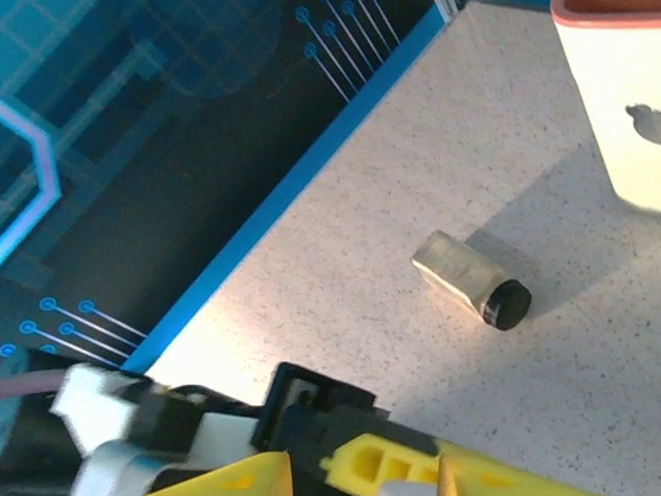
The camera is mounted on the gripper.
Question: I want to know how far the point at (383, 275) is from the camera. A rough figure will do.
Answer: 561 millimetres

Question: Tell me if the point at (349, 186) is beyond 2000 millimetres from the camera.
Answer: no

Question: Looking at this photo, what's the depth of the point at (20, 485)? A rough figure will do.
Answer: 208 millimetres

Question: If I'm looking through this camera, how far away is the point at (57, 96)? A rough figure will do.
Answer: 578 millimetres

